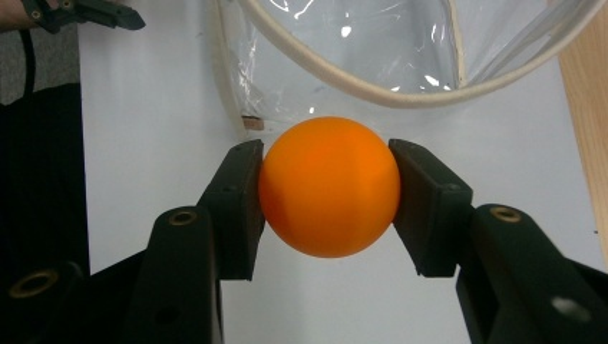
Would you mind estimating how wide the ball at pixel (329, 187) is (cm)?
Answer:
4.3cm
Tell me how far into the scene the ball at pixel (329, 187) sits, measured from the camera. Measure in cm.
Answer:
8.6cm
